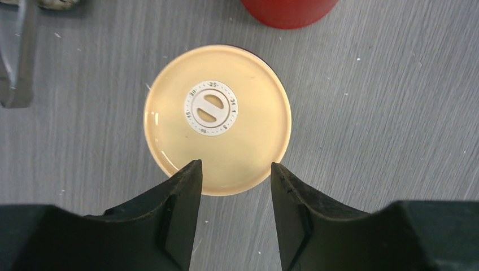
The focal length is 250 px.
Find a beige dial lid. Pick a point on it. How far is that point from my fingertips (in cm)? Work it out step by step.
Where the fingertips would meet: pixel (235, 166), depth ≈ 14.9 cm
Beige dial lid: pixel (218, 111), depth ≈ 19.1 cm
Forward = object depth - fingertip depth = 19.1 - 14.9 = 4.2 cm
Right of the fingertips ≈ -1.3 cm
Down from the fingertips ≈ -3.8 cm
Distance = √(forward² + right² + down²) = √(4.2² + (-1.3)² + (-3.8)²) = 5.8 cm
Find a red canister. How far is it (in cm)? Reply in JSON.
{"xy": [284, 14], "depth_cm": 19.5}
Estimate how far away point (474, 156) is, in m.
0.241
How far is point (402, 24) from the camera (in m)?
0.226
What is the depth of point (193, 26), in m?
0.248
